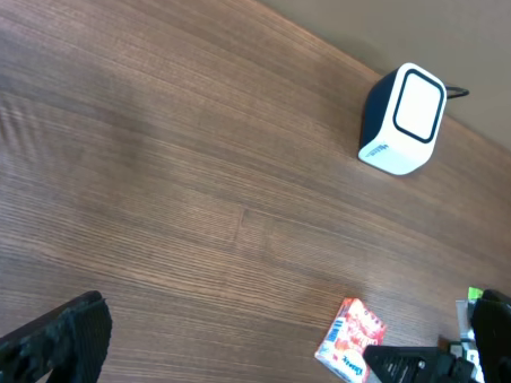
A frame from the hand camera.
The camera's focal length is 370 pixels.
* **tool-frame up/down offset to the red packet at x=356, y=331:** Down by 250 millimeters
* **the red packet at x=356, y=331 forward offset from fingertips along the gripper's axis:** 214 millimeters
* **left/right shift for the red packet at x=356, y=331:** Right by 69 millimeters
